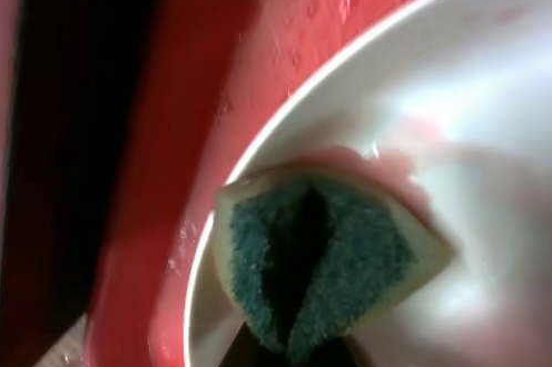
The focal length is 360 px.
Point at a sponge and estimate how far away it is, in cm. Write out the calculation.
Location: (326, 250)
Opposite edges: (219, 276), (432, 276)
Size in the image = 432 - 219 = 213 px
Real size ~ 4.8 cm
Distance from the camera = focal length * real size / size in the image = 360 * 4.8 / 213 = 8.1 cm
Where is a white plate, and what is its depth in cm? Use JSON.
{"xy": [491, 82], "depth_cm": 6.9}
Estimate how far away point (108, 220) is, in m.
0.109
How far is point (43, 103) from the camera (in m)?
0.074
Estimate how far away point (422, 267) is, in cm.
7.8
